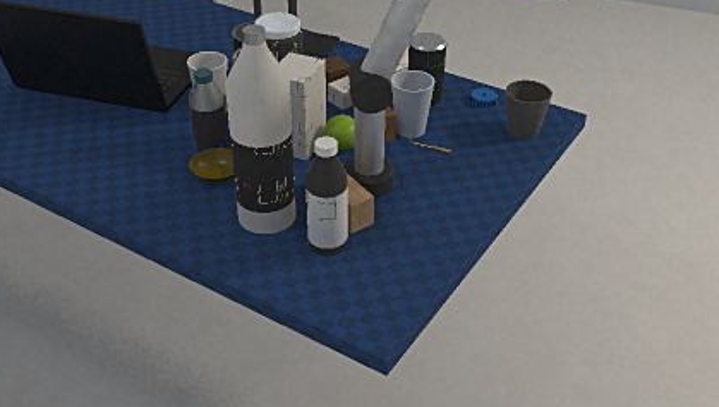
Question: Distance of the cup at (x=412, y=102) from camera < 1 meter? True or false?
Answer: false

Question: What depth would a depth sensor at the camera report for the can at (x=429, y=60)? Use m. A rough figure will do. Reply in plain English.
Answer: That's 1.5 meters.

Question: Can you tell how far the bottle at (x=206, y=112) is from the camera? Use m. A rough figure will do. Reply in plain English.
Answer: It's 1.4 meters away.

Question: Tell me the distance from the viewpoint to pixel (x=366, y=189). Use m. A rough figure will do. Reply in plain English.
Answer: Approximately 1.3 meters.

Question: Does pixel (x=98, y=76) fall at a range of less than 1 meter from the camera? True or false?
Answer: false

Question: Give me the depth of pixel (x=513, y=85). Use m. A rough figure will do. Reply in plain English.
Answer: 1.5 meters or so.

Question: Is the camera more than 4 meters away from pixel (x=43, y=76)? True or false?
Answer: false

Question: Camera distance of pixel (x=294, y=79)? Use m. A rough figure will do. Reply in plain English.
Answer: Roughly 1.3 meters from the viewpoint.

